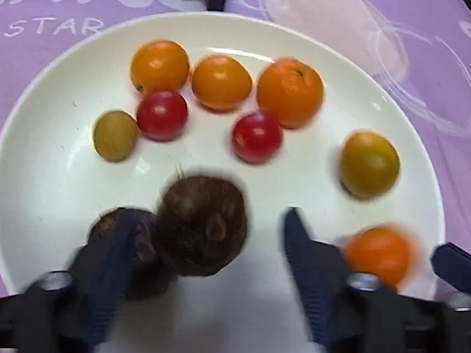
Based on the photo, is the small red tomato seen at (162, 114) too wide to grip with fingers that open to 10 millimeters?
Yes
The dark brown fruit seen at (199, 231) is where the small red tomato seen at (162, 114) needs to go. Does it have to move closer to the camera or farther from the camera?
Closer
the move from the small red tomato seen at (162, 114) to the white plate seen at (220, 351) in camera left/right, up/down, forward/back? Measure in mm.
Right 31 millimeters; down 113 millimeters; back 53 millimeters
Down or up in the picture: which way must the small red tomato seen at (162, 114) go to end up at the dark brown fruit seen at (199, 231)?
Down
